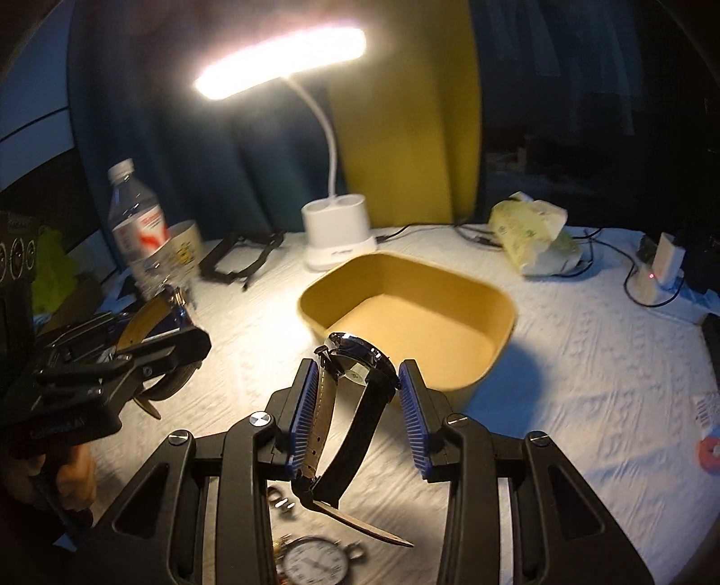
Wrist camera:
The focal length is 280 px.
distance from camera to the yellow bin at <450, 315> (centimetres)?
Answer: about 25.0 cm
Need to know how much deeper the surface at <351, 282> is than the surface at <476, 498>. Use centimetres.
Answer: about 23.0 cm
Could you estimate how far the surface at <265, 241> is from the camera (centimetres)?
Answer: about 43.9 cm
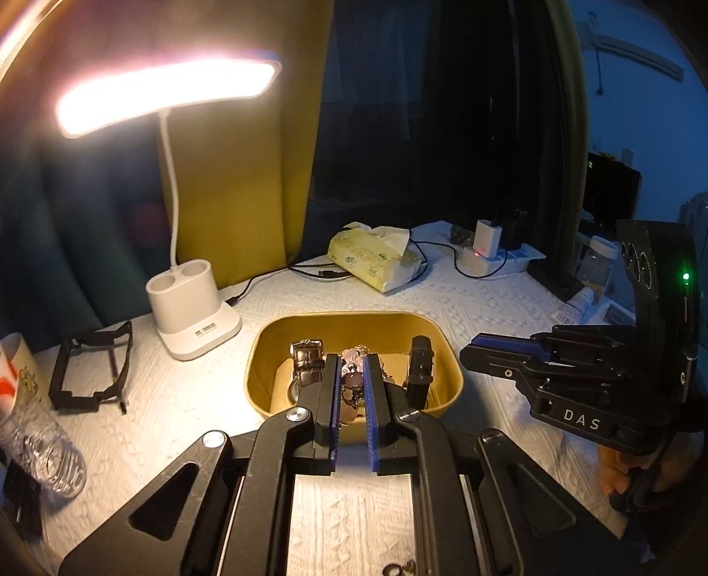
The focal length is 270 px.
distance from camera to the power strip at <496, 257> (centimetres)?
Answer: about 44.1 cm
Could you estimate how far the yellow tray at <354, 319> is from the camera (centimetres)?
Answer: about 26.0 cm
